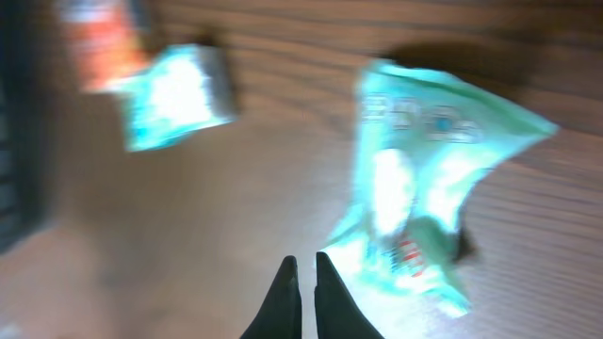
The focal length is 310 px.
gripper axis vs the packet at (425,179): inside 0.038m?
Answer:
No
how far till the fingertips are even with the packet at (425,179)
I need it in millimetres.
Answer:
50
